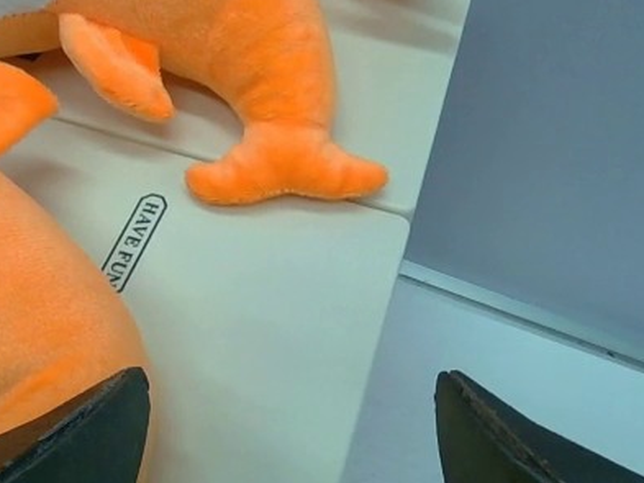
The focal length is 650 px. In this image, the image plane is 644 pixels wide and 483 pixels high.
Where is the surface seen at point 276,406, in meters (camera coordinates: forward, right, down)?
(0.180, -0.013, 0.047)

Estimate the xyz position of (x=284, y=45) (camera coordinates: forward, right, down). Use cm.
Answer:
(21.5, -1.2, -6.3)

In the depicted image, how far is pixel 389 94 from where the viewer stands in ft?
0.857

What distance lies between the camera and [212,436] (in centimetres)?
17.4

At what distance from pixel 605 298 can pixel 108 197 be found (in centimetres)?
62.0

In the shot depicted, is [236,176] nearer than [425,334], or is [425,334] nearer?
[236,176]

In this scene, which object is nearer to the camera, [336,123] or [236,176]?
[236,176]

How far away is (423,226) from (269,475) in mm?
569

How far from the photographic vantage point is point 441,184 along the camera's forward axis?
2.155ft

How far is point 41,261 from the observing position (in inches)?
5.96

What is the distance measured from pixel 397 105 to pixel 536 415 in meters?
0.502

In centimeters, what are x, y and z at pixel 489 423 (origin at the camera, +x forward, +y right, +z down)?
(10.5, 2.8, 3.0)

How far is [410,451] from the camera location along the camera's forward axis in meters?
0.619

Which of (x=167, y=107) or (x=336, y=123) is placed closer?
(x=167, y=107)

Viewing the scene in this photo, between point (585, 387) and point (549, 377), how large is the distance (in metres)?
0.040

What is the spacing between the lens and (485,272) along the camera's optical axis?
2.428 feet

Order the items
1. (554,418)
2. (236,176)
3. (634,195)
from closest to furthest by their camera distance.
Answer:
(236,176) → (634,195) → (554,418)

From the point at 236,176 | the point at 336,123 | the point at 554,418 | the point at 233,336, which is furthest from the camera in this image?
the point at 554,418

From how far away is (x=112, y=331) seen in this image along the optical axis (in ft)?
0.510

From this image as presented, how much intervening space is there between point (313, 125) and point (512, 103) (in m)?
0.383

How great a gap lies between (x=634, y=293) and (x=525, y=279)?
4.47 inches

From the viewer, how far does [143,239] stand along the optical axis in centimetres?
21.0

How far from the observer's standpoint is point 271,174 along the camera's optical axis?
214 millimetres
